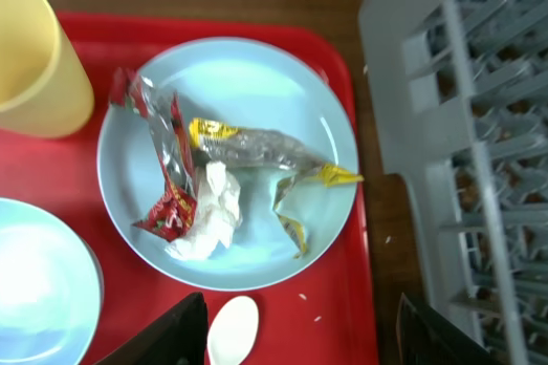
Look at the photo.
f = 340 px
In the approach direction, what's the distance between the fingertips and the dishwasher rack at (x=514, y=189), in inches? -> It's 8.5 in.
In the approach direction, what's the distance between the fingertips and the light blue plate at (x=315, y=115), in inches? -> It's 8.1 in.
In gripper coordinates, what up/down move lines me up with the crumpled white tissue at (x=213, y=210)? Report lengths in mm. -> It's 35 mm down in the gripper's frame.
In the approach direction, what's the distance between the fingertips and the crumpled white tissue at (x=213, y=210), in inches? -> It's 4.7 in.
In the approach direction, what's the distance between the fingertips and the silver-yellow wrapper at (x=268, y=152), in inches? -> It's 5.5 in.
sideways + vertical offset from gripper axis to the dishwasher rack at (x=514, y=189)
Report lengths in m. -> Shift 0.197 m right and 0.067 m down.
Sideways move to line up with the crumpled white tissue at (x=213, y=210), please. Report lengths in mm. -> 58 mm left, approximately.
